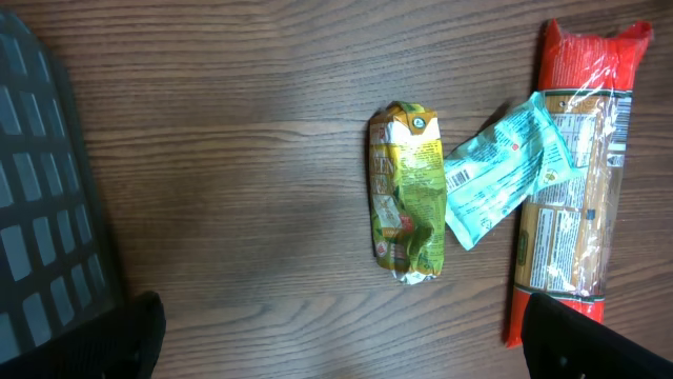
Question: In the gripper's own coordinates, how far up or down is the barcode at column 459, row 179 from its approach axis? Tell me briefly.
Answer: You'd move 50 mm down.

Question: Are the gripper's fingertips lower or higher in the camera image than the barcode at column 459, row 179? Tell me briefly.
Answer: In the camera image, the gripper's fingertips appear lower than the barcode at column 459, row 179.

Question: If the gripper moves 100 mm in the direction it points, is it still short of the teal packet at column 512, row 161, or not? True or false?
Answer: True.

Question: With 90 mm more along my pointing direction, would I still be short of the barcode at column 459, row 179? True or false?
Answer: True.

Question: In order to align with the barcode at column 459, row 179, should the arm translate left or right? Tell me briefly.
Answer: Right, as far as I can tell.

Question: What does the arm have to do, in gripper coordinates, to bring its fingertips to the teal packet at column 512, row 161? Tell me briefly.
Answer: Move 149 mm right, 34 mm down and 202 mm forward.

